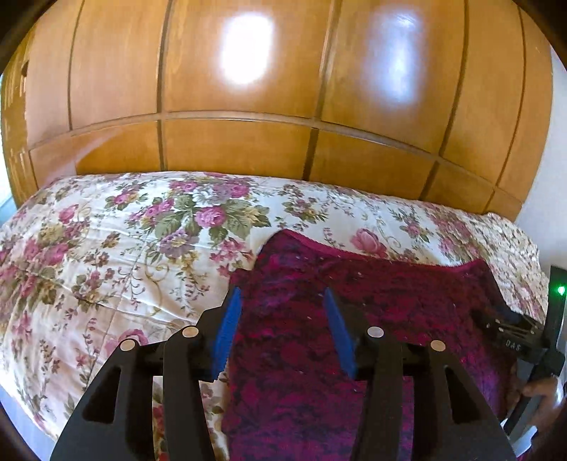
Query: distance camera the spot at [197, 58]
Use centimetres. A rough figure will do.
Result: 34 cm.
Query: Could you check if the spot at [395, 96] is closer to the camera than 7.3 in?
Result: No.
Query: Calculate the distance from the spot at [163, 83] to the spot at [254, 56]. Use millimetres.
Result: 227 mm.
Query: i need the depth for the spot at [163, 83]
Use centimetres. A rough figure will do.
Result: 37 cm.
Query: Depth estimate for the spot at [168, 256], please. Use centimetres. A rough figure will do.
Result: 27 cm.
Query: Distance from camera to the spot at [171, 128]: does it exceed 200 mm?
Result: Yes.
